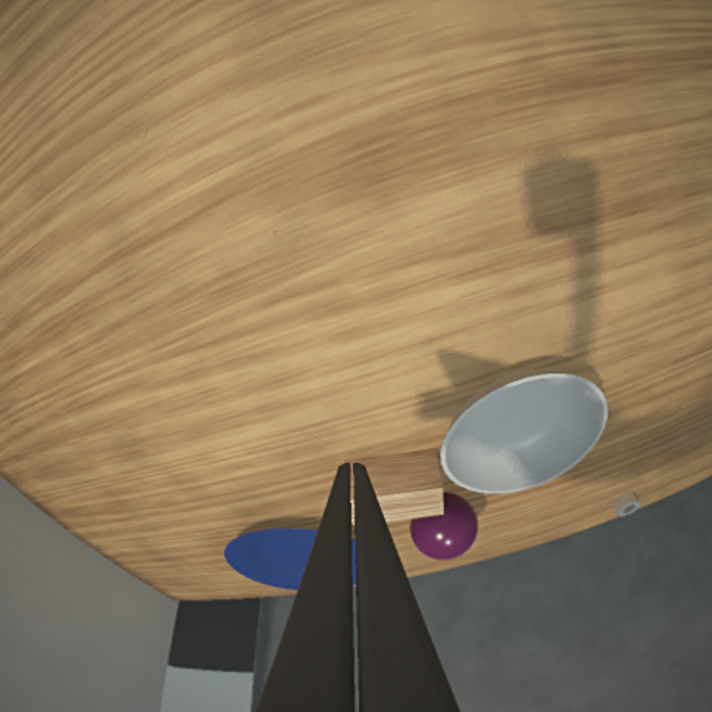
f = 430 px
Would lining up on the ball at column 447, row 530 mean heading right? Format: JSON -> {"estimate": true}
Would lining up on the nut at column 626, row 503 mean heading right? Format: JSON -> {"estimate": true}
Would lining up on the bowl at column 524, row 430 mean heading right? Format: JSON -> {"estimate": true}
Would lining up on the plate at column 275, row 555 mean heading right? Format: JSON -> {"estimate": false}
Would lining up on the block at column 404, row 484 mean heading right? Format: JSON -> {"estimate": true}
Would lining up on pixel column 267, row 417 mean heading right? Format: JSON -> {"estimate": false}
